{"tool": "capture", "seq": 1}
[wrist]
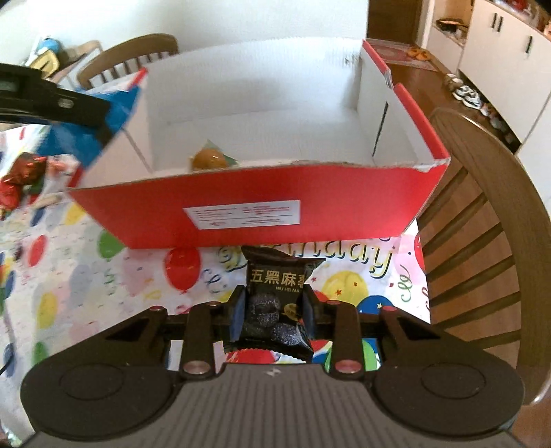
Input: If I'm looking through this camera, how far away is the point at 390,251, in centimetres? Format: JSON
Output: {"value_cm": 21.1}
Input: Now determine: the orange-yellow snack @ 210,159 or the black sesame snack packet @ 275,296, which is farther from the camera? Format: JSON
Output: {"value": "orange-yellow snack"}
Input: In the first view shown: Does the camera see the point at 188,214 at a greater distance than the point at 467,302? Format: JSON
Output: {"value": false}
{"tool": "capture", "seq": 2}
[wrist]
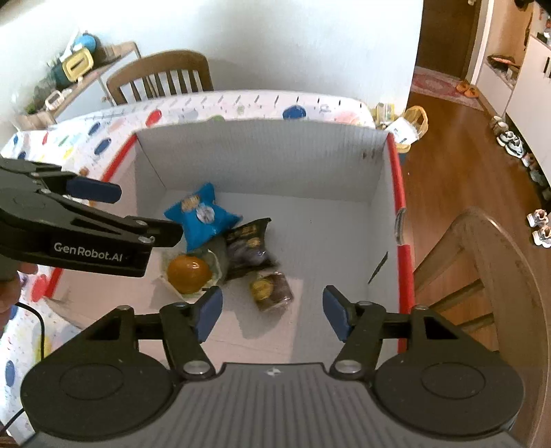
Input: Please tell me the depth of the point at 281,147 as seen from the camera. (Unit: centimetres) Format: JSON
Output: {"value_cm": 24.1}
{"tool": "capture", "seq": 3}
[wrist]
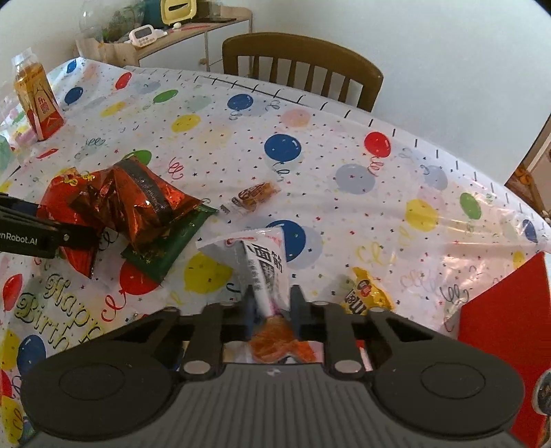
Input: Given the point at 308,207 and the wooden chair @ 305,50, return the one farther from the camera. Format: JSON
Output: {"value": "wooden chair @ 305,50"}
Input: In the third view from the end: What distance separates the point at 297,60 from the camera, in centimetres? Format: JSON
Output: {"value_cm": 25.5}
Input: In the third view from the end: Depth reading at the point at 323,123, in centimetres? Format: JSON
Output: {"value_cm": 29.8}
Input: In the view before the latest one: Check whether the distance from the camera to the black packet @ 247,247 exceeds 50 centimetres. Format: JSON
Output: {"value": false}
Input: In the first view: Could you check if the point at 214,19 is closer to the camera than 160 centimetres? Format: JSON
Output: {"value": true}
